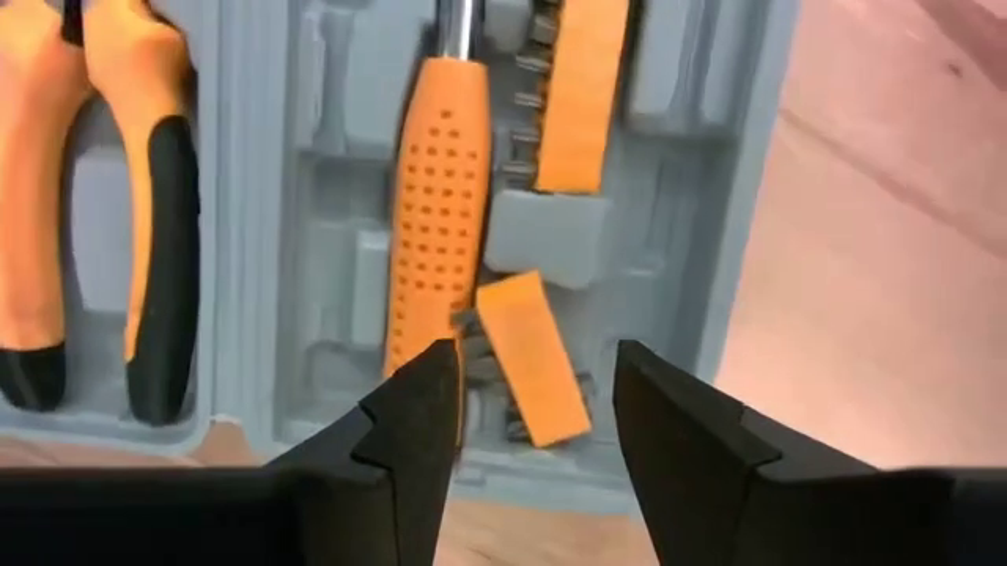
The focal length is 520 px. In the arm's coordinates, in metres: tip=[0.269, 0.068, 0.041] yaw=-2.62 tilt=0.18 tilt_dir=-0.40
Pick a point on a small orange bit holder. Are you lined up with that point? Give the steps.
Small orange bit holder: at (532, 354)
Where the gripper would land: (554, 335)
Offset right in the image ≈ -0.005 m
Offset up in the image ≈ -0.005 m
Image right, in the arm's axes = (cos(yaw), sin(yaw)) = (cos(-2.62), sin(-2.62)) = (-0.867, -0.498)
Image up, in the arm's axes = (-sin(yaw), cos(yaw)) = (0.498, -0.867)
Move = offset right · image right + offset up · image up = -0.005 · (-0.867, -0.498) + (-0.005) · (0.498, -0.867) = (0.002, 0.007) m
Goal = tip + move = (0.269, 0.068) + (0.002, 0.007) = (0.271, 0.075) m
Length of the move = √(0.002² + 0.007²) = 0.007 m
Lined up (within 0.02 m)? 0.007 < 0.02, so yes
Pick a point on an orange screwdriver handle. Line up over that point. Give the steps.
Orange screwdriver handle: at (428, 236)
Where the gripper would land: (554, 335)
Offset right in the image ≈ -0.032 m
Offset up in the image ≈ 0.025 m
Image right, in the arm's axes = (cos(yaw), sin(yaw)) = (cos(-2.62), sin(-2.62)) = (-0.867, -0.498)
Image up, in the arm's axes = (-sin(yaw), cos(yaw)) = (0.498, -0.867)
Move = offset right · image right + offset up · image up = -0.032 · (-0.867, -0.498) + 0.025 · (0.498, -0.867) = (0.040, -0.006) m
Goal = tip + move = (0.269, 0.068) + (0.040, -0.006) = (0.309, 0.062) m
Length of the move = √(0.040² + (-0.006)²) = 0.040 m
Already lined up (within 0.02 m)? 0.040 ≥ 0.02, so no
